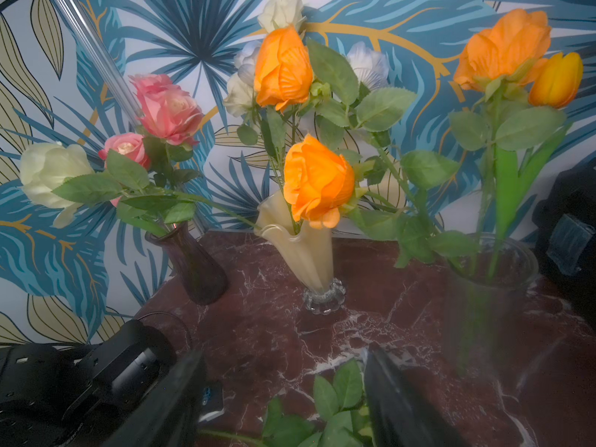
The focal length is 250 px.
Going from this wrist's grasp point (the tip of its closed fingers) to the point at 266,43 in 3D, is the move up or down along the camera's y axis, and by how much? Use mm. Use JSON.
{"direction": "up", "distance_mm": 210}

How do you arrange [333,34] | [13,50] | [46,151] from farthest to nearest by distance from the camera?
[13,50], [333,34], [46,151]

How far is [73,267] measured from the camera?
59.7 centimetres

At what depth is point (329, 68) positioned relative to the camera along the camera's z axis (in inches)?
8.56

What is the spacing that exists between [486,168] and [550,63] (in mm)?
98

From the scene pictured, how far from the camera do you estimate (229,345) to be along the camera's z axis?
0.52 m

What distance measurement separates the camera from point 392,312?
19.04 inches

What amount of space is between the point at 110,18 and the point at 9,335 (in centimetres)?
70.5

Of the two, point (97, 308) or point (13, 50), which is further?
point (97, 308)

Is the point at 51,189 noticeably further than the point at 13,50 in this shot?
No

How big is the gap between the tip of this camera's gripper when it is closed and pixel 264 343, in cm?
45.1

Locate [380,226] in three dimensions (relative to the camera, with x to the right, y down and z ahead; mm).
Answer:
(71, 2, 222)

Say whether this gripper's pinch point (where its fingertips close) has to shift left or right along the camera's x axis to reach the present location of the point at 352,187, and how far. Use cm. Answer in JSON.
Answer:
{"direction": "right", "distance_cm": 4.8}

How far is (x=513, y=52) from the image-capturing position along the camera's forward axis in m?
0.26

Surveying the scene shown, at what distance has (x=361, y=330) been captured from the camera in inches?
18.62

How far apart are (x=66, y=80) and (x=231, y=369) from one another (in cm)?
73.6

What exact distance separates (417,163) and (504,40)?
0.485 ft

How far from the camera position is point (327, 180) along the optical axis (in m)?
0.19

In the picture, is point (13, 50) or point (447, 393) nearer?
point (447, 393)

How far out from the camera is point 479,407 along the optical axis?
0.35 meters

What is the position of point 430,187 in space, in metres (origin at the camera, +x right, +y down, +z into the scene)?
(0.120, -0.031, 0.237)

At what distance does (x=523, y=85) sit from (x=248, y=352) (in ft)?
1.78

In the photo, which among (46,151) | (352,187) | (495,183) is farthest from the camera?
(495,183)

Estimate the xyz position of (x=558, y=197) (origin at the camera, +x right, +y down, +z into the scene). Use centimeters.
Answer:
(36.9, -3.5, 38.1)

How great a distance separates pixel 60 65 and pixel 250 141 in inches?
21.80

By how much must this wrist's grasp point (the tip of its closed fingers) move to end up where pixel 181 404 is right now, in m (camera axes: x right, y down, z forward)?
(-0.030, 0.002, -0.021)

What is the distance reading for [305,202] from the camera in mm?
199
